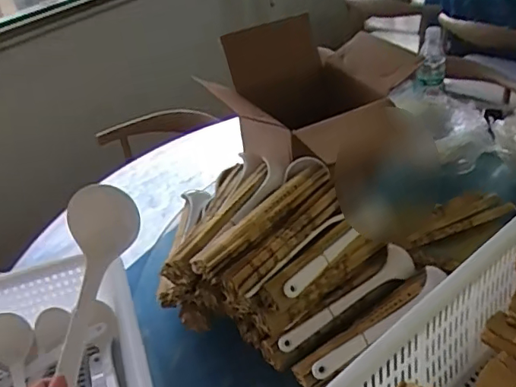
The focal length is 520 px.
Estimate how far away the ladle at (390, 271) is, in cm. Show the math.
Endpoints: (285, 352), (405, 250)
Actual size ≈ 23.1 cm
Size in pixels = √((405 - 285)² + (352 - 250)²) = 157 px
Distance from the camera = focal length · actual size / size in pixels = 520 · 23.1 / 157 = 76.5 cm
